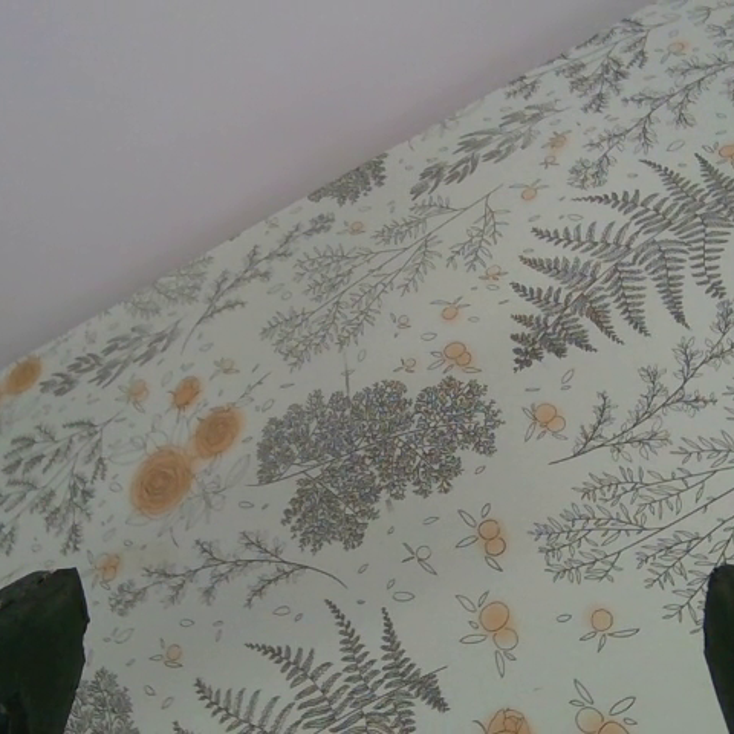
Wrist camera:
<question>Relative to my gripper, is the floral cloth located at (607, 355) on the left or the right?</question>
<answer>It's right for the floral cloth.</answer>
<question>How far must I push the gripper forward so the fingertips line up with the floral cloth?</question>
<answer>About 21.8 centimetres, forward only.</answer>
